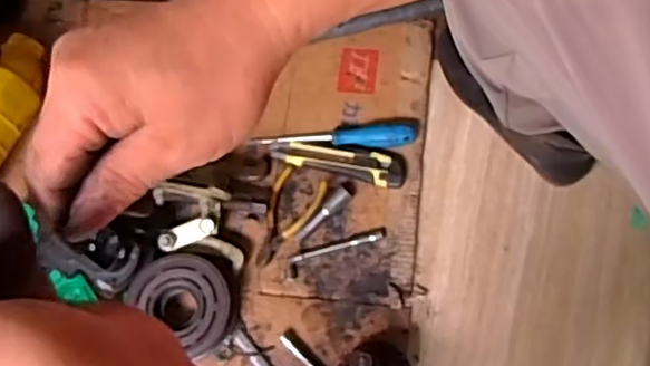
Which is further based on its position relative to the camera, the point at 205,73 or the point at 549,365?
the point at 549,365

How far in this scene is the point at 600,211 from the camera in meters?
0.80

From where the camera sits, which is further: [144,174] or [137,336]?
[144,174]

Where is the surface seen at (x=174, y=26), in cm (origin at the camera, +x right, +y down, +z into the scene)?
(-5.8, -6.2, 28.4)

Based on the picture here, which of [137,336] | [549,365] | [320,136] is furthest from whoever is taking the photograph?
[320,136]

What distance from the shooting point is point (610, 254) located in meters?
0.78

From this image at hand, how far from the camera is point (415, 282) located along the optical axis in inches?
31.27

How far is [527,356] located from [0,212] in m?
0.61

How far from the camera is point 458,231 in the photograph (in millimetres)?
809

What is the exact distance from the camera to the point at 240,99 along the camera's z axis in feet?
0.96

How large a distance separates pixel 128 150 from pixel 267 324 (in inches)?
20.90

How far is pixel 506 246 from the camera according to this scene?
2.620 ft

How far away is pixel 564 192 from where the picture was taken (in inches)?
32.10

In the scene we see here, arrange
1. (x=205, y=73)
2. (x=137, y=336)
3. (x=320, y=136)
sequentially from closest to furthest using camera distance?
(x=137, y=336), (x=205, y=73), (x=320, y=136)

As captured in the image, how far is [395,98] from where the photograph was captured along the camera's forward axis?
0.87 meters

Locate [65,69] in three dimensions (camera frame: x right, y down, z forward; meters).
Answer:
(-0.097, -0.043, 0.280)

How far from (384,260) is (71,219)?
0.53m

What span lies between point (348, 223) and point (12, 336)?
0.61 m

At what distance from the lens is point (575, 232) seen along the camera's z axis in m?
0.80

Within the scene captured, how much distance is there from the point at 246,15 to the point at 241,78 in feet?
0.09

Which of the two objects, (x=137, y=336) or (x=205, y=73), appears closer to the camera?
(x=137, y=336)

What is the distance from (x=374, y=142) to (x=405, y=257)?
0.459 ft

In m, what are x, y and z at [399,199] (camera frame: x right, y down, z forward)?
(0.088, 0.018, 0.822)
